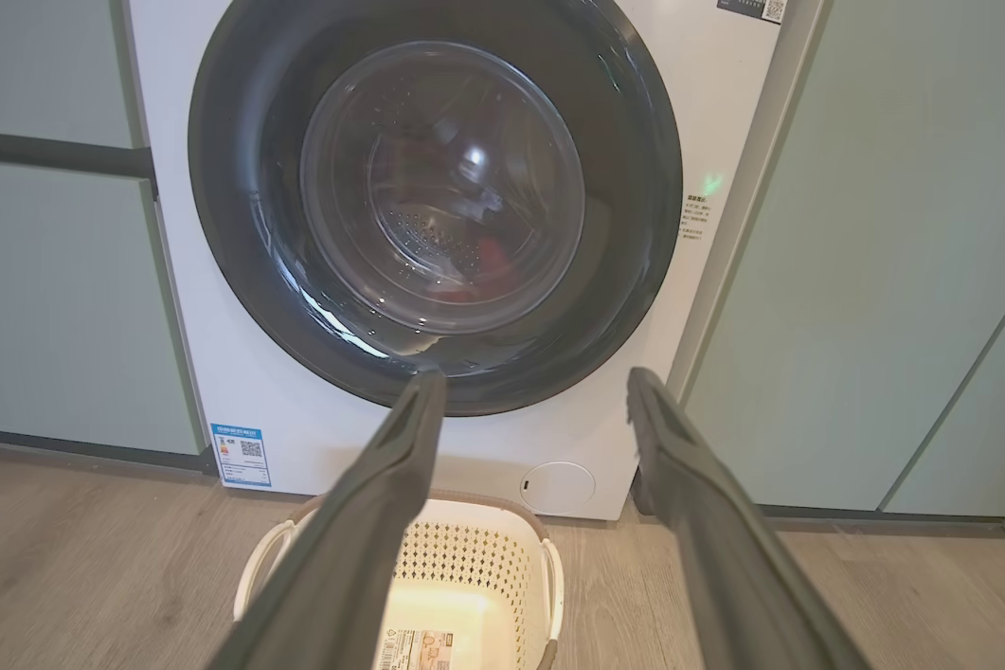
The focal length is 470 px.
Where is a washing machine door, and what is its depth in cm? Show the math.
Position in the image: (434, 190)
Opposite edges: (198, 208), (679, 208)
Span in the image = 679 - 198 = 481 px
Actual span ≈ 48.1 cm
Depth = focal length × actual span / span in the image = 470 × 48.1 / 481 = 47.0 cm
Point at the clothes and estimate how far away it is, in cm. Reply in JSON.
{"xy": [492, 262], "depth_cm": 54.0}
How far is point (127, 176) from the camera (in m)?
0.464
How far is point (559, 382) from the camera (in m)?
0.553
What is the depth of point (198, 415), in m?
0.614
